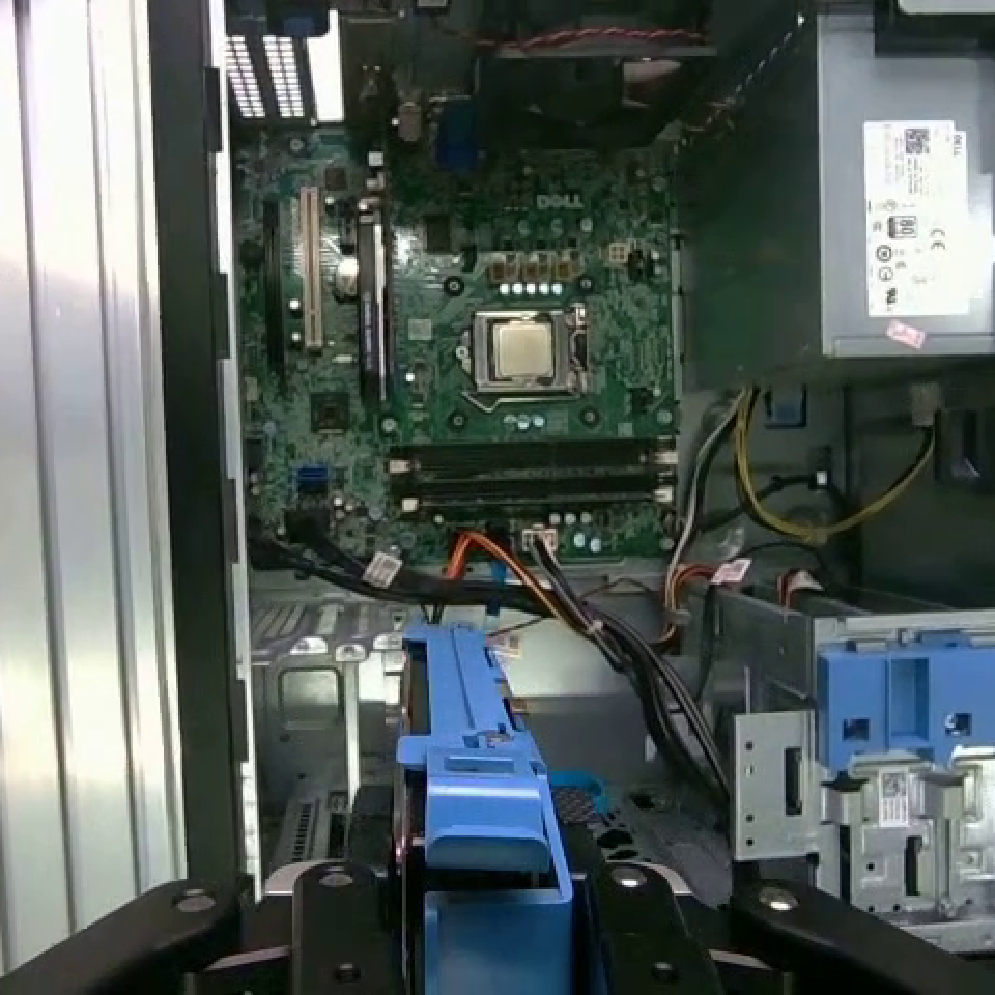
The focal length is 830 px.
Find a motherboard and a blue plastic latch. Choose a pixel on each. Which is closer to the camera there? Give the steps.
Motherboard: at (457, 336), depth ≈ 46.3 cm
Blue plastic latch: at (931, 695), depth ≈ 32.3 cm
Compare the depths: 32.3 < 46.3
Closer to the camera: blue plastic latch
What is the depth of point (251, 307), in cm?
45.4
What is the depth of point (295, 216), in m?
0.45
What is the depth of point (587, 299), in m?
0.47
